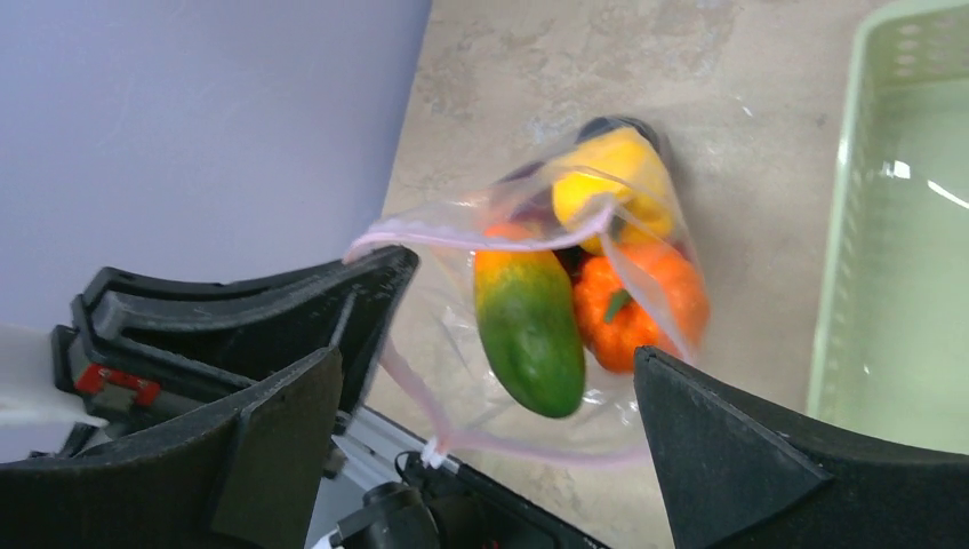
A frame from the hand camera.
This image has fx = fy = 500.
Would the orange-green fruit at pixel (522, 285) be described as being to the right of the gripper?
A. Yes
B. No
A.
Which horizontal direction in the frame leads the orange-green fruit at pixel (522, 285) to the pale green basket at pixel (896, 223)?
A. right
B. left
A.
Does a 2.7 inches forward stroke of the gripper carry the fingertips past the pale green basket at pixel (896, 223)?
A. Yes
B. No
B.
